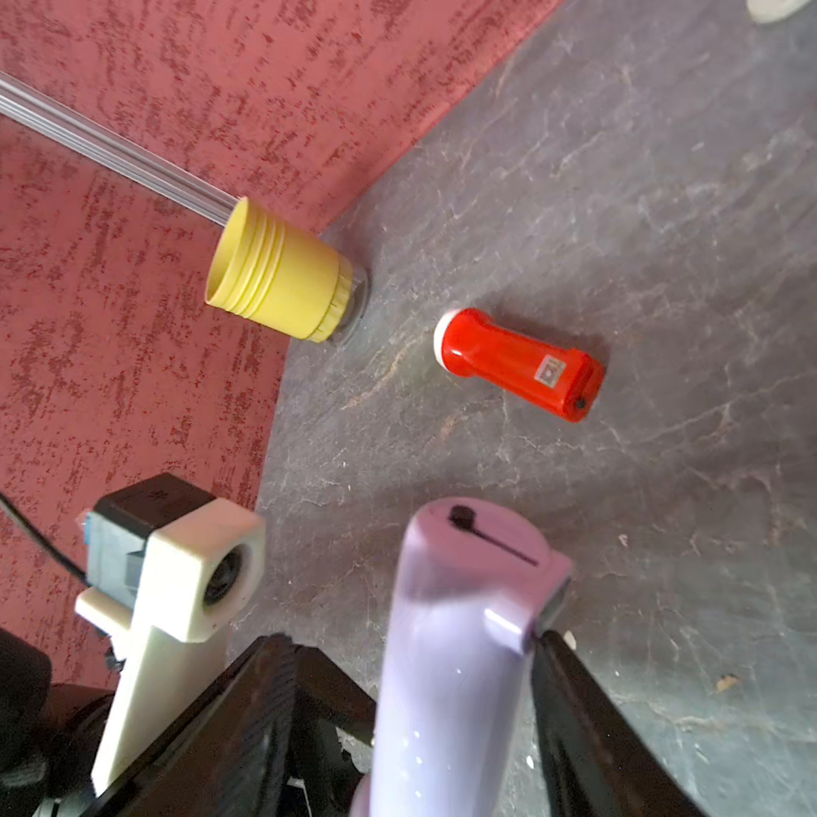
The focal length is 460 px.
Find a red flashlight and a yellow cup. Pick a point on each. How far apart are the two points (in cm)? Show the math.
Red flashlight: at (520, 363), depth ≈ 28.3 cm
Yellow cup: at (280, 290), depth ≈ 48.3 cm
Difference in the image plane ≈ 22.0 cm
Depth difference = 48.3 - 28.3 = 20.0 cm
Distance = sqrt(difference in the image plane^2 + depth difference^2) = sqrt(22.0^2 + 20.0^2) = 29.7 cm
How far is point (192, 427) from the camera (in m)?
0.681
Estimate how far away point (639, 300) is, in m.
0.267
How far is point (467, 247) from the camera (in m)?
0.415
